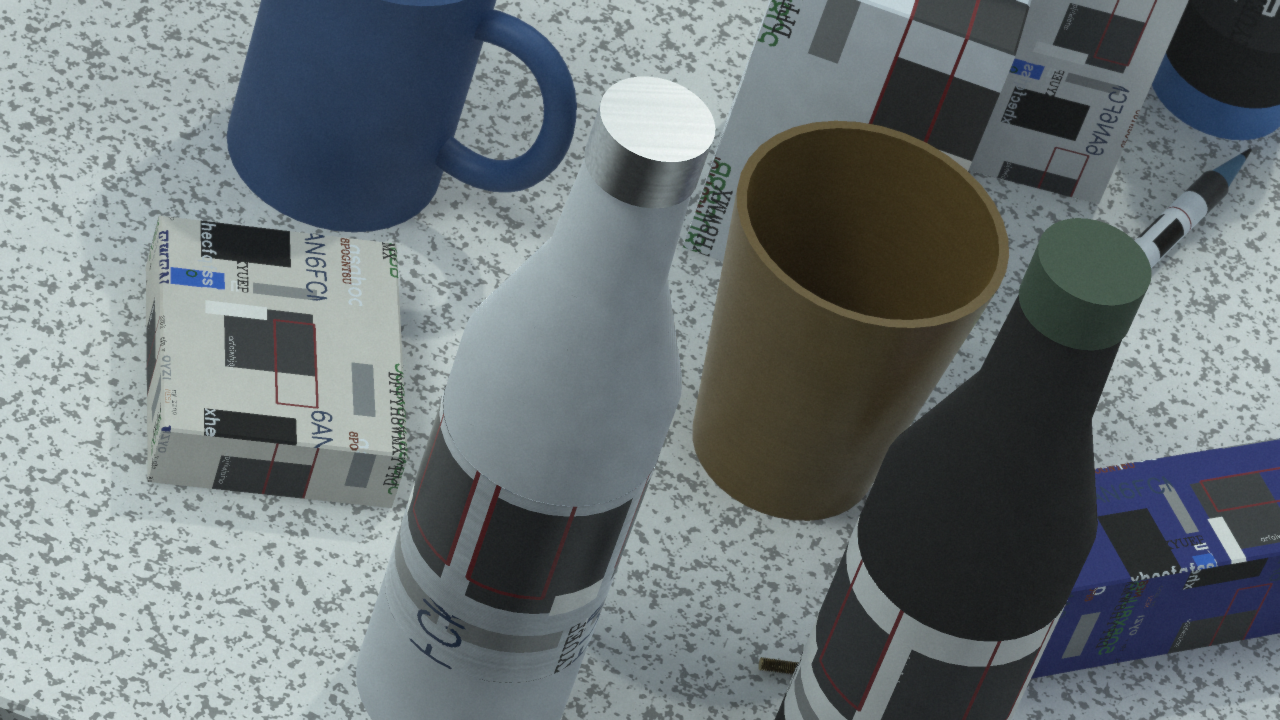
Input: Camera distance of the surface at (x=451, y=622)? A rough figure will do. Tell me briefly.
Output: Approximately 1.4 m.
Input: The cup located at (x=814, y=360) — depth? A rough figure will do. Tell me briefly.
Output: About 1.5 m.
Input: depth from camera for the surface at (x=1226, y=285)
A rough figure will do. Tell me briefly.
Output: Depth: 1.7 m.
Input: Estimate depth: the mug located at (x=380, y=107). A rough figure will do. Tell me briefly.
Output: Close to 1.6 m.
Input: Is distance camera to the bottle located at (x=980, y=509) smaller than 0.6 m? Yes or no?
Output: No.
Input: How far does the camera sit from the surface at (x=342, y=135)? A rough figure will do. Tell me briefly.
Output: The depth is 1.6 m.
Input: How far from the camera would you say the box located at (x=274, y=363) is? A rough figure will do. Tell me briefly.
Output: That's 1.5 m.
